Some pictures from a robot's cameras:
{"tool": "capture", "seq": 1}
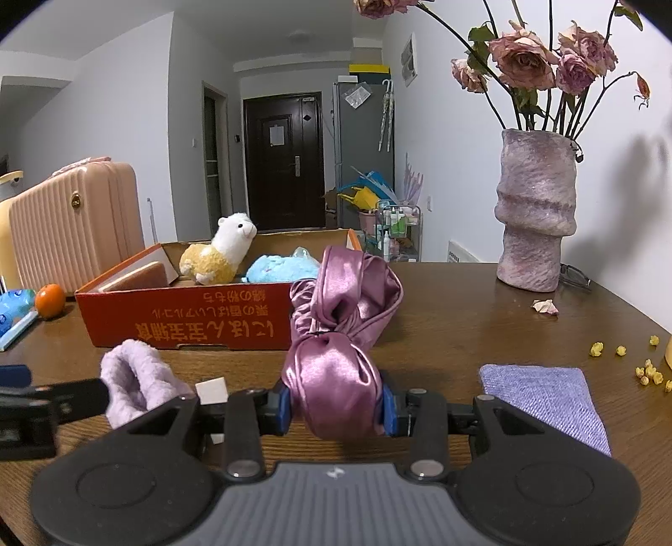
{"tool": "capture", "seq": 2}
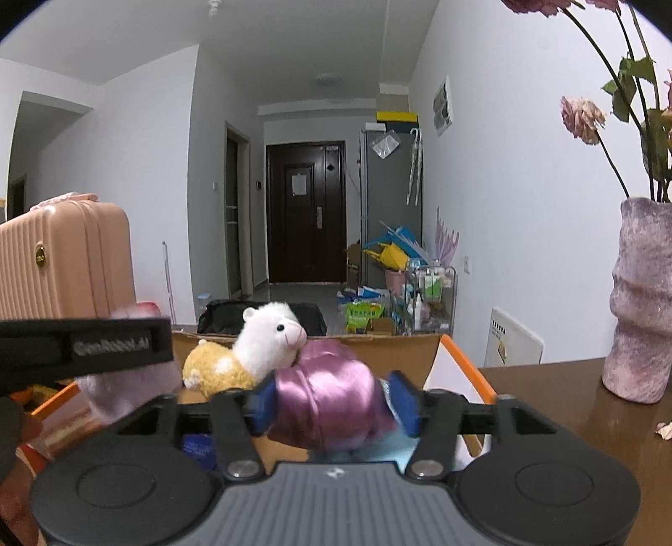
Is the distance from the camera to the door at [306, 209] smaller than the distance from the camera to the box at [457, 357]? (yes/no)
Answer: no
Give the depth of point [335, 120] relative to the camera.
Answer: 3.94 meters
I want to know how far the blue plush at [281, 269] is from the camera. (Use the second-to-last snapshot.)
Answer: 0.30 meters
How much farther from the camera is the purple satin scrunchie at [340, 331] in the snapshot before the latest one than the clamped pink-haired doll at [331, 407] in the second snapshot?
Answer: 0.03 meters
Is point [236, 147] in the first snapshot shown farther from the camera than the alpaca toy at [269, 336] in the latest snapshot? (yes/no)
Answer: yes
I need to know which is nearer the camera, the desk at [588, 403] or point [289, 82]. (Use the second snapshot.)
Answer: the desk at [588, 403]
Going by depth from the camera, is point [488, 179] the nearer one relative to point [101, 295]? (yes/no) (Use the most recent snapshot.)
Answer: no
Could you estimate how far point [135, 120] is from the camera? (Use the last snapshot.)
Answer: 2.06 meters
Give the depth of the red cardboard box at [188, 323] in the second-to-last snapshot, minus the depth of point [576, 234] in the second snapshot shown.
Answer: -0.36 meters
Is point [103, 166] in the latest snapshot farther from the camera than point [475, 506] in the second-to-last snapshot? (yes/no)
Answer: yes
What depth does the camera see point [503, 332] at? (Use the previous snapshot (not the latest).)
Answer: 0.31 meters
